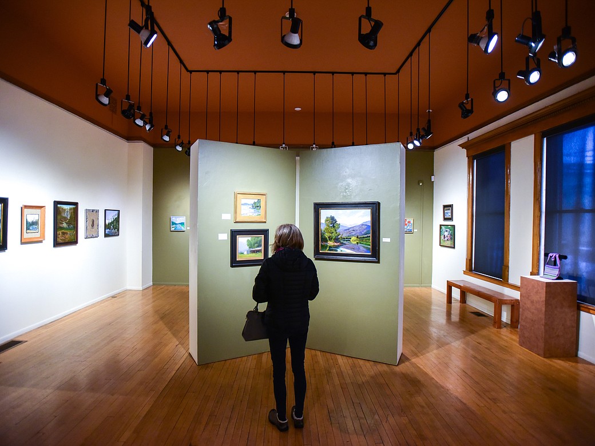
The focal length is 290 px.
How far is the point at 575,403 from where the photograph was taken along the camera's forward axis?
295 cm

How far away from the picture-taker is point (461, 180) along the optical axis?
269 inches

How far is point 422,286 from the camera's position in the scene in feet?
26.6

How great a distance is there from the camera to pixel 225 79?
19.8 feet

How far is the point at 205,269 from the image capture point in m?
3.58

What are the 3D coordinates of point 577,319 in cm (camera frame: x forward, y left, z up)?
(404, -375, -130)

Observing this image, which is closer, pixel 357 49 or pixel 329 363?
pixel 329 363

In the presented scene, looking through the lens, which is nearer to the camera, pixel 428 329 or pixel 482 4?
pixel 482 4

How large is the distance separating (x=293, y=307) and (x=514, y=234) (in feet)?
15.9

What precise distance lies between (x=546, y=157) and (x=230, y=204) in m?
4.94

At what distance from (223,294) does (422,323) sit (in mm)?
3603

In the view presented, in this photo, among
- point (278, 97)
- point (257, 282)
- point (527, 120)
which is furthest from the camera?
point (278, 97)

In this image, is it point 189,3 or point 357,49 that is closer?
point 189,3

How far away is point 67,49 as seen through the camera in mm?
4864

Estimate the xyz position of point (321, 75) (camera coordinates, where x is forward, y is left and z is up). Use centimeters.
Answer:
(588, -47, 296)

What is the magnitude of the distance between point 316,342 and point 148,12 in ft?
14.4

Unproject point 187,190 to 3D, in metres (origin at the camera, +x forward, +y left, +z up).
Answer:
(7.92, 3.02, 0.90)

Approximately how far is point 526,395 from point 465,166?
194 inches

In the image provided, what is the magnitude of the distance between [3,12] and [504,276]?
8.79 meters

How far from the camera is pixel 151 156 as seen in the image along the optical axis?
7.75m

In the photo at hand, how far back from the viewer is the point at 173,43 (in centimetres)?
476

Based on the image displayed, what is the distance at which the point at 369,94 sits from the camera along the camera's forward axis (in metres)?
6.78

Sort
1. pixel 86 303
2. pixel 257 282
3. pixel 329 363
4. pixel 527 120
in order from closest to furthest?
pixel 257 282, pixel 329 363, pixel 527 120, pixel 86 303
